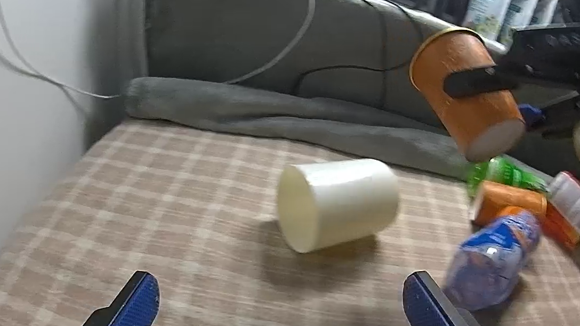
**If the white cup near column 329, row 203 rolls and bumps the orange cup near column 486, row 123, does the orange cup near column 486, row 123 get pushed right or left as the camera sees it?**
Right

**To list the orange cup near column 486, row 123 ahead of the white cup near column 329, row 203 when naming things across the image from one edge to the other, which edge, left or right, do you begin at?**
Right

